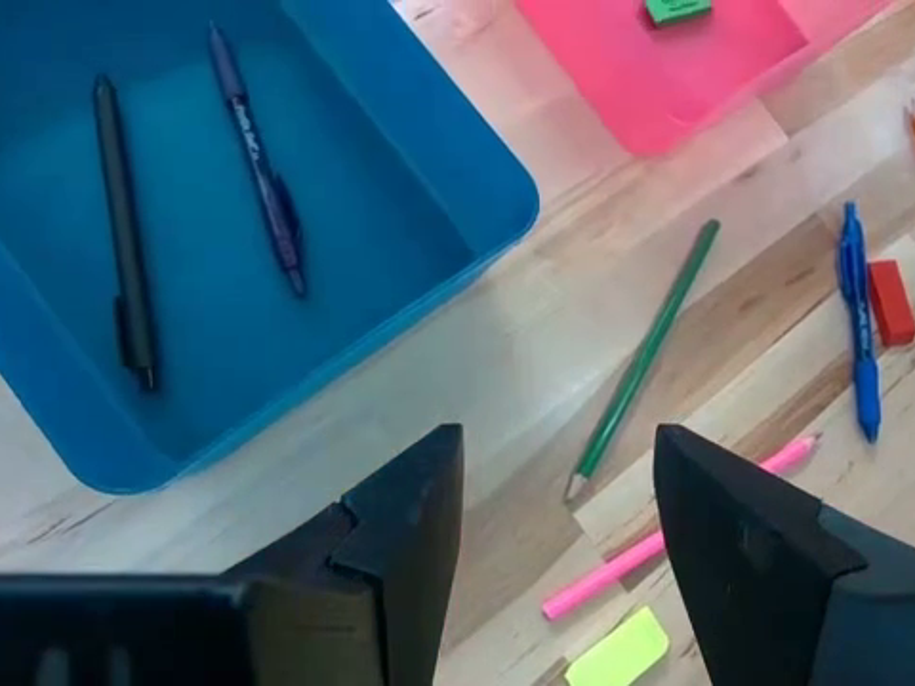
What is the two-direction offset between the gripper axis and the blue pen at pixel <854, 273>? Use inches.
The sideways and vertical offset from the gripper's axis to the blue pen at pixel <854, 273> is 7.4 in right and 1.0 in down.
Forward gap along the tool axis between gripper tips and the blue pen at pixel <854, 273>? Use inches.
Approx. 10.0 in.
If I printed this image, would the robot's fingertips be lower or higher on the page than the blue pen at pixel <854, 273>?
The robot's fingertips are lower in the image.
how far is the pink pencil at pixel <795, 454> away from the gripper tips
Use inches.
Around 10.0 in, I'd say.
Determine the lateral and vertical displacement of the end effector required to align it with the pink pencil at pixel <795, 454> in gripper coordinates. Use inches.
To line the gripper up with the pink pencil at pixel <795, 454> in its own frame, it should move 5.4 in right and 4.2 in down.
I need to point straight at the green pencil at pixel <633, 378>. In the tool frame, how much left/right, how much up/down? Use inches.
Move the gripper 1.9 in right and 2.5 in down.
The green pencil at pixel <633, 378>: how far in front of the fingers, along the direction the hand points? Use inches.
Something like 7.4 in.
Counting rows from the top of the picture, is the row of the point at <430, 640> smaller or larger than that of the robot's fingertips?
The row number is larger for the point at <430, 640>.
